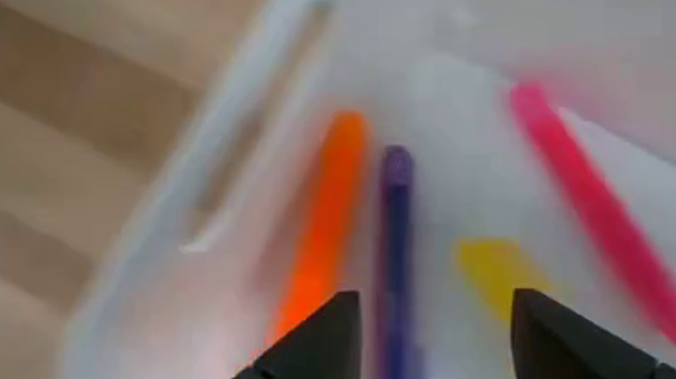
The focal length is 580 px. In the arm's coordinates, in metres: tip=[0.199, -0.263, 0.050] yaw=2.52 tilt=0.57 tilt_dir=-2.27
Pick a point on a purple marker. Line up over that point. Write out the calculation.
Purple marker: at (399, 303)
Spot straight below the gripper: (415, 320)
Offset right in the picture: about -0.004 m
Offset up in the picture: about 0.004 m
Picture right, in the arm's axes = (cos(yaw), sin(yaw)) = (cos(2.52), sin(2.52)) = (-0.813, 0.582)
Picture up, in the arm's axes = (-sin(yaw), cos(yaw)) = (-0.582, -0.813)
Move = offset right * picture right + offset up * picture up = -0.004 * (-0.813, 0.582) + 0.004 * (-0.582, -0.813) = (0.001, -0.006) m
Target = tip + move = (0.199, -0.263) + (0.001, -0.006) = (0.200, -0.269) m
Distance to move = sqrt(0.001^2 + (-0.006)^2) = 0.006 m
Lined up to begin with (within 0.02 m)? 0.006 < 0.02, so yes
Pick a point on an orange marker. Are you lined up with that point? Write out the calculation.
Orange marker: at (321, 232)
Spot straight below the gripper: (415, 320)
Offset right in the picture: about -0.027 m
Offset up in the picture: about 0.024 m
Picture right, in the arm's axes = (cos(yaw), sin(yaw)) = (cos(2.52), sin(2.52)) = (-0.813, 0.582)
Picture up, in the arm's axes = (-sin(yaw), cos(yaw)) = (-0.582, -0.813)
Move = offset right * picture right + offset up * picture up = -0.027 * (-0.813, 0.582) + 0.024 * (-0.582, -0.813) = (0.008, -0.035) m
Target = tip + move = (0.199, -0.263) + (0.008, -0.035) = (0.207, -0.298) m
Distance to move = sqrt(0.008^2 + (-0.035)^2) = 0.036 m
Lined up (within 0.02 m)? 0.036 >= 0.02, so no
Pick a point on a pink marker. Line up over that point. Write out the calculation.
Pink marker: at (603, 217)
Spot straight below the gripper: (415, 320)
Offset right in the picture: about 0.056 m
Offset up in the picture: about 0.030 m
Picture right, in the arm's axes = (cos(yaw), sin(yaw)) = (cos(2.52), sin(2.52)) = (-0.813, 0.582)
Picture up, in the arm's axes = (-sin(yaw), cos(yaw)) = (-0.582, -0.813)
Move = offset right * picture right + offset up * picture up = 0.056 * (-0.813, 0.582) + 0.030 * (-0.582, -0.813) = (-0.063, 0.008) m
Target = tip + move = (0.199, -0.263) + (-0.063, 0.008) = (0.136, -0.255) m
Distance to move = sqrt((-0.063)^2 + 0.008^2) = 0.064 m
Lined up to begin with (within 0.02 m)? 0.064 >= 0.02, so no
